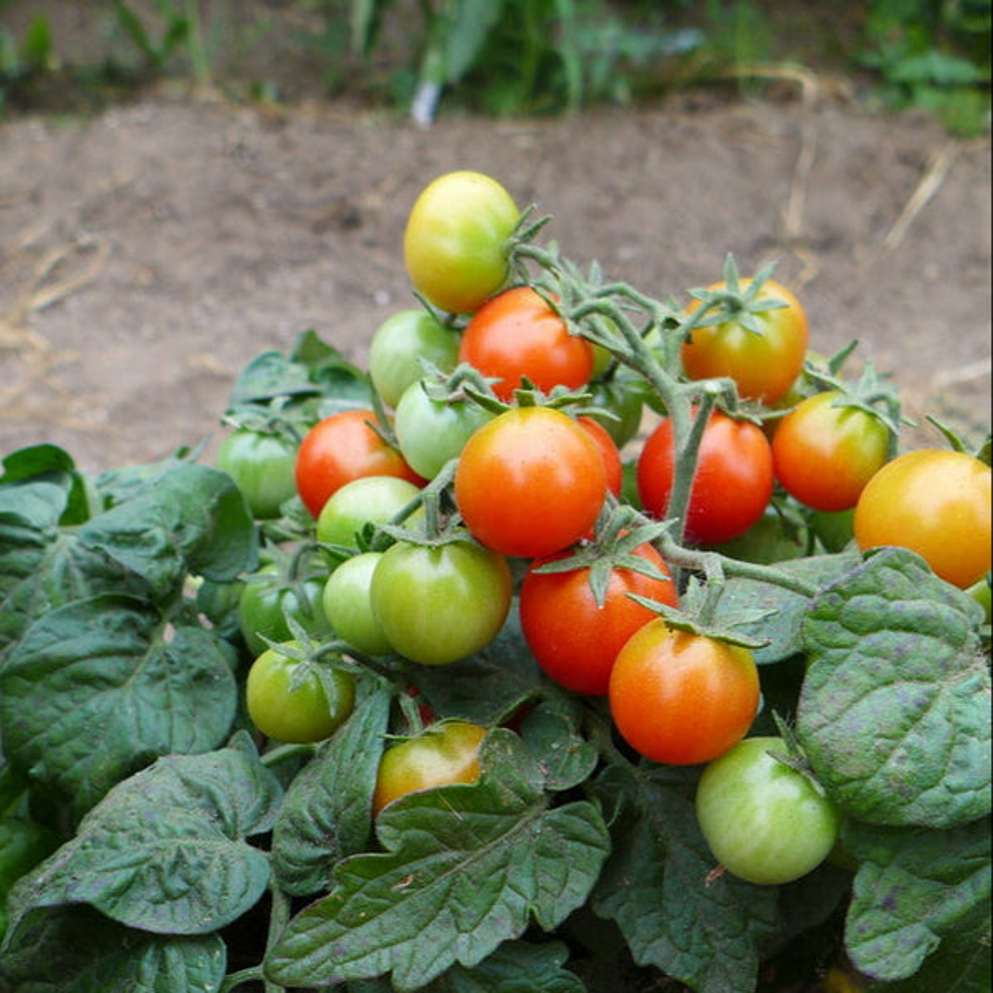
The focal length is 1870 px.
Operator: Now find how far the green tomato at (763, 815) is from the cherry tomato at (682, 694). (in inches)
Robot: about 1.2 inches
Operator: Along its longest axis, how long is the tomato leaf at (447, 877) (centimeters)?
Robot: about 7.7 centimeters
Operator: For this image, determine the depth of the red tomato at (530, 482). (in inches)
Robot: about 15.0 inches
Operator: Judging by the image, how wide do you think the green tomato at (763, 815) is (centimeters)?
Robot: about 3.0 centimeters
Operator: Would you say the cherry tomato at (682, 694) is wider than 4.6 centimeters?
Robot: no
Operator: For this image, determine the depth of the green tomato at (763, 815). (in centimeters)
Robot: about 37.7 centimeters
